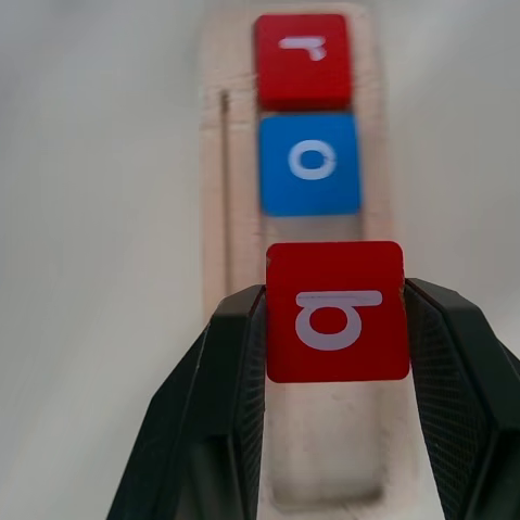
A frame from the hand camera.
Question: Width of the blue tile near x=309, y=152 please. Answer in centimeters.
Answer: It measures about 2.8 cm.

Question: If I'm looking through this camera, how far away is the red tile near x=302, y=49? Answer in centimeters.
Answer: It's 12.4 cm away.

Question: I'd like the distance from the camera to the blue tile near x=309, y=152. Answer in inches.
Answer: Somewhere near 4.7 in.

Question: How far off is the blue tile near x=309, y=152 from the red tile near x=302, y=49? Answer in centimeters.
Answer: Around 3.2 cm.

